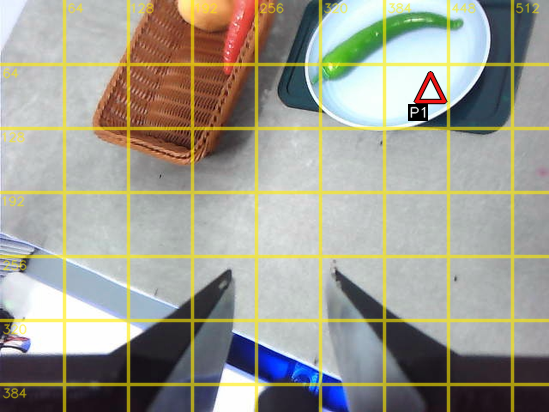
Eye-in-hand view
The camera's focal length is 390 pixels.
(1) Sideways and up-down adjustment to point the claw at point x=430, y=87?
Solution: right: 16.5 centimeters, up: 3.8 centimeters
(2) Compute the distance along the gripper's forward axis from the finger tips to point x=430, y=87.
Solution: around 34.5 centimeters
